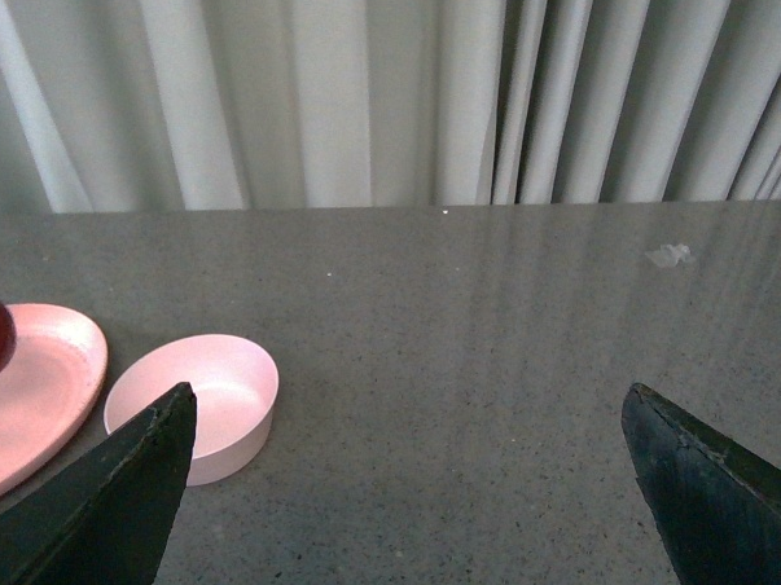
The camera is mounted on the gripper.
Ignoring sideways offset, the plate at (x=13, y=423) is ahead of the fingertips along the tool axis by 8 inches.
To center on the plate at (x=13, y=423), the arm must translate left.
